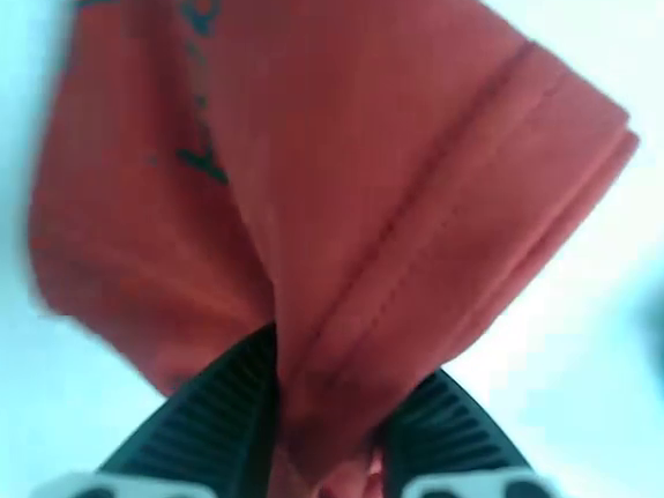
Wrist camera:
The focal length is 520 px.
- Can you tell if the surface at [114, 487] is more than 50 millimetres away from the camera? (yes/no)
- Yes.
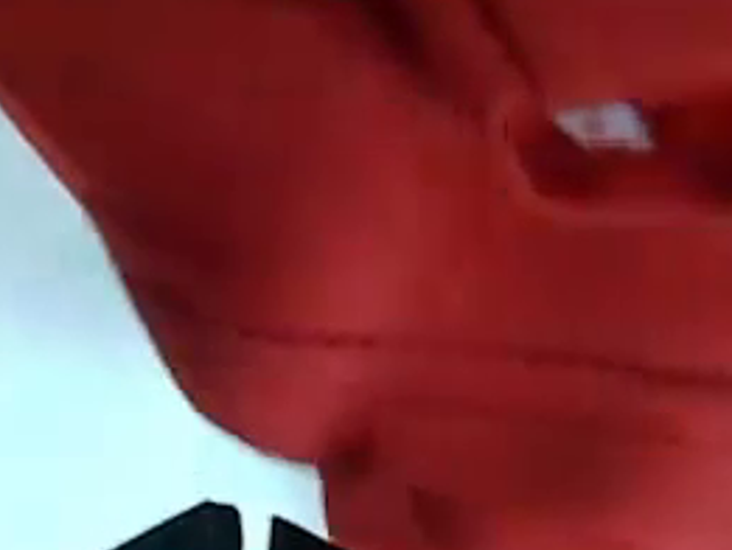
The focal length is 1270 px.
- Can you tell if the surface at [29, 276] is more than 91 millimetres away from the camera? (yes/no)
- Yes.
